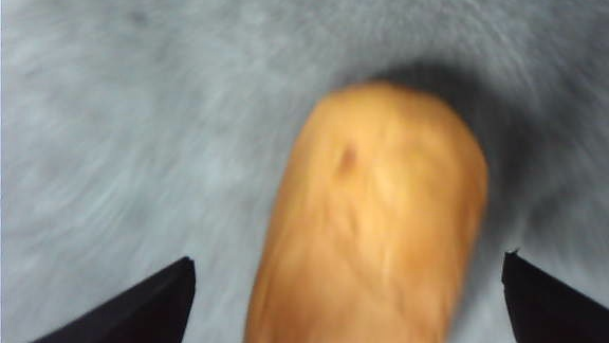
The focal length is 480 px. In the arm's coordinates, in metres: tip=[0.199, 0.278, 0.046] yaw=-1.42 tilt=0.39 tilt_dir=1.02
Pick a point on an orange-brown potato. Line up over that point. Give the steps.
Orange-brown potato: at (379, 209)
Spot straight below the gripper: (350, 271)
Gap right in the picture ≈ 0.013 m
Gap up in the picture ≈ 0.022 m
Picture right, in the arm's axes = (cos(yaw), sin(yaw)) = (cos(-1.42), sin(-1.42)) = (0.150, -0.989)
Picture up, in the arm's axes = (-sin(yaw), cos(yaw)) = (0.989, 0.150)
Move = gap right × picture right + gap up × picture up = 0.013 × (0.150, -0.989) + 0.022 × (0.989, 0.150) = (0.024, -0.010) m
Goal = tip + move = (0.199, 0.278) + (0.024, -0.010) = (0.223, 0.268) m
Length of the move = √(0.024² + (-0.010)²) = 0.026 m
Lined up before the move (within 0.02 m)? 0.026 ≥ 0.02, so no
